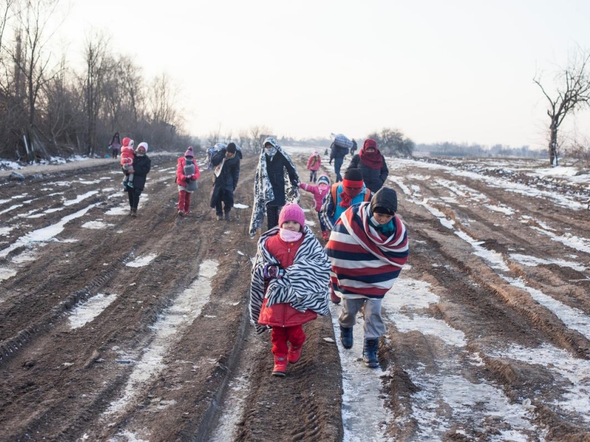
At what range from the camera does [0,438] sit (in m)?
3.74

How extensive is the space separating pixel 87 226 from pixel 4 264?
3467 mm

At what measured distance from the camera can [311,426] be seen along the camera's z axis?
4.15 metres

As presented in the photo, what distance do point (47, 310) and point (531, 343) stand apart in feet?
17.0

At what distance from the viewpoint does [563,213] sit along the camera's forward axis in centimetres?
1497

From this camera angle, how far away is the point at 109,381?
4.76 meters

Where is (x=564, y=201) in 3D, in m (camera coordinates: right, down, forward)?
(8.12, -0.59, 17.42)

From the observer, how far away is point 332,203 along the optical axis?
7686 millimetres

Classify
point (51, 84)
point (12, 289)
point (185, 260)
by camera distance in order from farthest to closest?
point (51, 84) → point (185, 260) → point (12, 289)

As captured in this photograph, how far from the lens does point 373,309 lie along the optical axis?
5.33 metres

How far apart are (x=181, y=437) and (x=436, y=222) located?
433 inches

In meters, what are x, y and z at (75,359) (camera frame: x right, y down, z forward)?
(-1.97, 1.24, 5.16)

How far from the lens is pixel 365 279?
17.5 ft

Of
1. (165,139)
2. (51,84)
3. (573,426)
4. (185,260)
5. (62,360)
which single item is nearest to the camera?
(573,426)

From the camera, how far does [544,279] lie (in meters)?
8.47

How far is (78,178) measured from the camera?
21498 mm

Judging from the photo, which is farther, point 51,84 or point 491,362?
point 51,84

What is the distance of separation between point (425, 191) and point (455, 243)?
391 inches

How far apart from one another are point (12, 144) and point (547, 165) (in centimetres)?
3146

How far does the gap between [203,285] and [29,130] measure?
2556cm

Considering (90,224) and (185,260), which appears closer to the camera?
(185,260)

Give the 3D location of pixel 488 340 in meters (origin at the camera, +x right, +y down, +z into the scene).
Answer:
(2.00, 1.23, 6.00)

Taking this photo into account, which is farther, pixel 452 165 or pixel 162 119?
pixel 162 119
